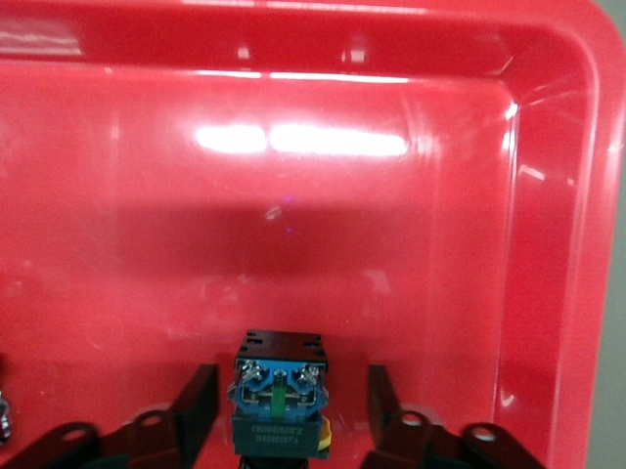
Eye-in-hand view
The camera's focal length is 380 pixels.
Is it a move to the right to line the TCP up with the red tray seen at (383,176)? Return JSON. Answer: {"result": true}
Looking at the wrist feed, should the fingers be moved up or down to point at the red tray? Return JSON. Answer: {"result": "up"}
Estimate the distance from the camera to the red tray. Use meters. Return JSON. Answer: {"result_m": 0.158}
